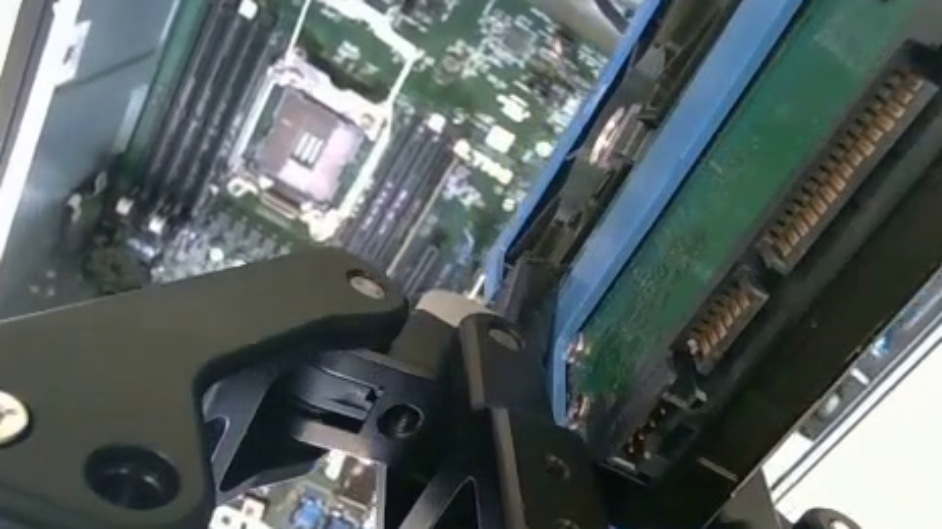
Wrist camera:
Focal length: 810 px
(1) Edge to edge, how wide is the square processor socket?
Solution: Best guess: 5.0 centimetres.
